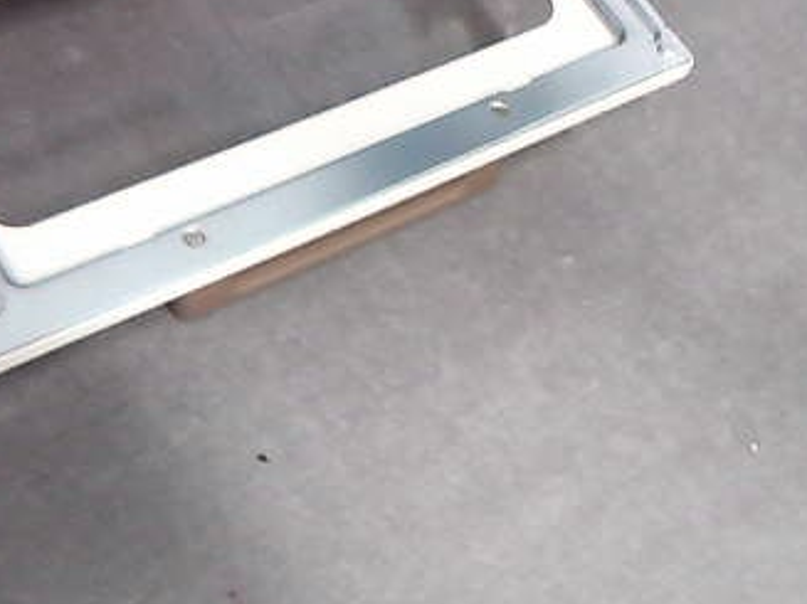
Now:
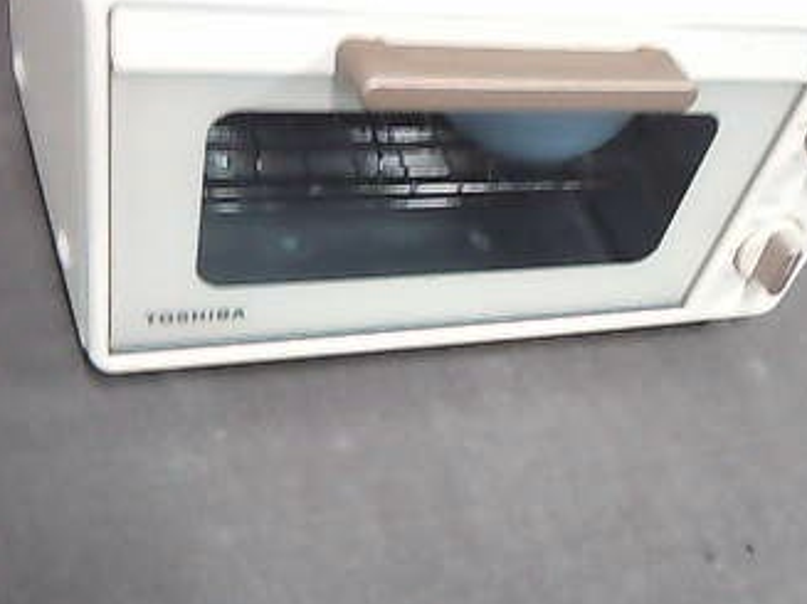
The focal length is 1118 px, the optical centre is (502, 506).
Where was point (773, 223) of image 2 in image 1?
out of view
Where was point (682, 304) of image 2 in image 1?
out of view
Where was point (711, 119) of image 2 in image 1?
out of view
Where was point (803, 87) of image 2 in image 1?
out of view
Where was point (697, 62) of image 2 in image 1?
out of view
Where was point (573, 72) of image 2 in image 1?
out of view
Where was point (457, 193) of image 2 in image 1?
out of view
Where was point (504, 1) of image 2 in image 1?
out of view
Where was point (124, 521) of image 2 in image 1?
out of view
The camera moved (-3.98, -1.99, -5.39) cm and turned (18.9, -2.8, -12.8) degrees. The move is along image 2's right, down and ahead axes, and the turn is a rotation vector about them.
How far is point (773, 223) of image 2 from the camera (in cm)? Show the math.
In image 1: out of view, so can't triangulate
Depth ~ 55.0 cm
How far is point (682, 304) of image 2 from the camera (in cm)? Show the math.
In image 1: out of view, so can't triangulate
Depth ~ 58.8 cm
